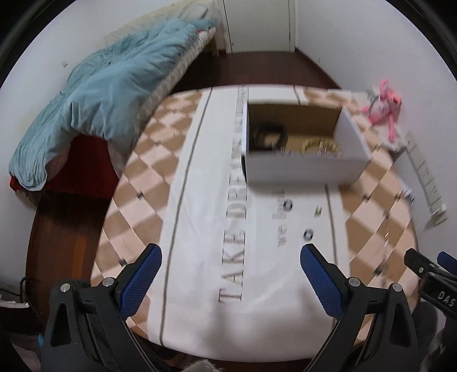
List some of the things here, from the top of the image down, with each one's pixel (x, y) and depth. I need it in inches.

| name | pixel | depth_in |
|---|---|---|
| gold bracelet | [325, 146] | 10.9 |
| white cardboard box | [259, 167] | 8.7 |
| small black ring | [288, 205] | 9.4 |
| small black ring | [308, 234] | 8.5 |

